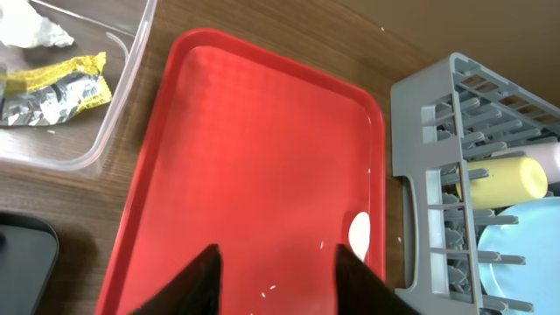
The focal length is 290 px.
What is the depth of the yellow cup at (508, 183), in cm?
38.3
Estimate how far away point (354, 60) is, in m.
0.446
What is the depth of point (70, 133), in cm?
25.7
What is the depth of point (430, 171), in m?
0.367
